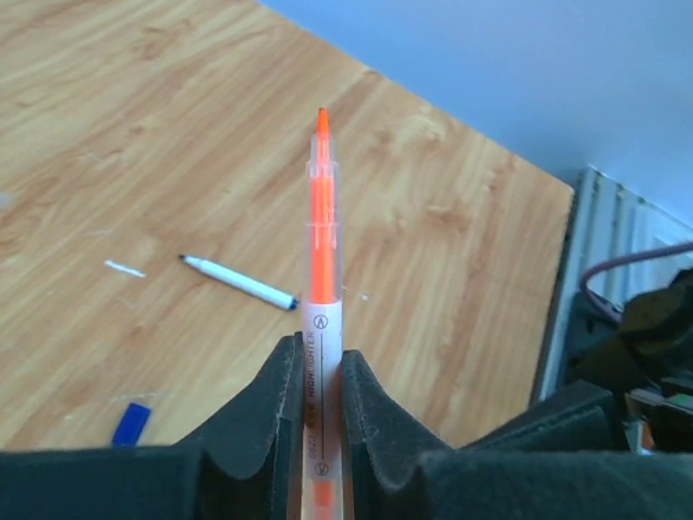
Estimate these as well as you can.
Question: Tell me which of pixel (274, 304) and pixel (675, 138) is more distant from the lens.
Answer: Pixel (675, 138).

Question: Which one is deeper in the image, pixel (74, 418) or pixel (192, 238)?
Answer: Pixel (192, 238).

Question: What's the camera depth reading for pixel (147, 238), in inches?
Answer: 14.6 in.

Question: For this image, is pixel (641, 233) less than 30 in away from the camera? (Y/N)
Answer: Y.

Question: the depth at pixel (90, 363), in inches?
Answer: 12.0 in.

